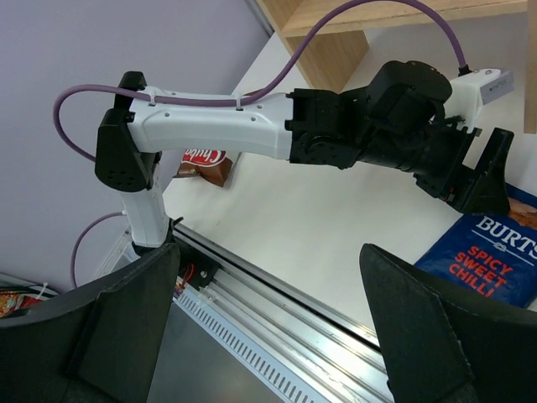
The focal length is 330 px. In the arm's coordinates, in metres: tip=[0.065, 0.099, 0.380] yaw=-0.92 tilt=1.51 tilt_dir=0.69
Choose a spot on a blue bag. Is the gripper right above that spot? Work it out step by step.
Blue bag: pixel (485, 253)
Spot straight below the gripper: (428, 368)
Offset right in the image: about 0.106 m
Offset up in the image: about 0.118 m
Image right, in the arm's axes = (cos(yaw), sin(yaw)) = (cos(-0.92), sin(-0.92)) = (0.606, -0.796)
Image up, in the arm's axes = (-sin(yaw), cos(yaw)) = (0.796, 0.606)
Move = offset right * image right + offset up * image up = 0.106 * (0.606, -0.796) + 0.118 * (0.796, 0.606) = (0.158, -0.013) m
Goal = tip + move = (0.065, 0.099) + (0.158, -0.013) = (0.223, 0.086) m
Distance to move = sqrt(0.158^2 + (-0.013)^2) = 0.159 m
Lined up (within 0.02 m)? 0.159 >= 0.02, so no
